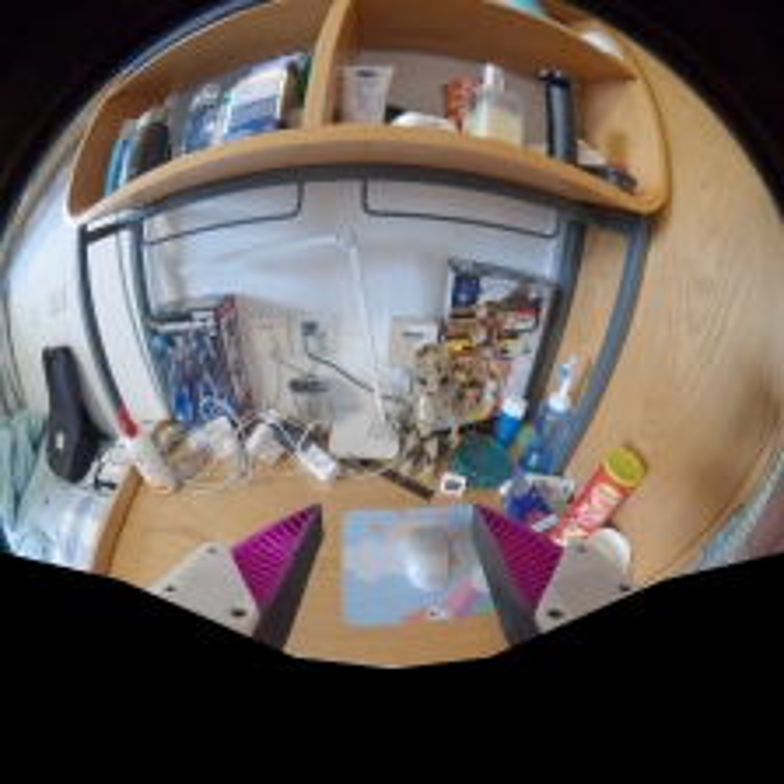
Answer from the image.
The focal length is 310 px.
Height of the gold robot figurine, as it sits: 22.7 cm
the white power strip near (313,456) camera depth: 54.8 cm
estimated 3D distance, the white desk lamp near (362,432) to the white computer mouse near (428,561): 31.7 cm
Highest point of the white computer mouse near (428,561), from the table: 4.3 cm
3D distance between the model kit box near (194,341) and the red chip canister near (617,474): 75.7 cm
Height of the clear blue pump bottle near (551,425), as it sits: 18.1 cm
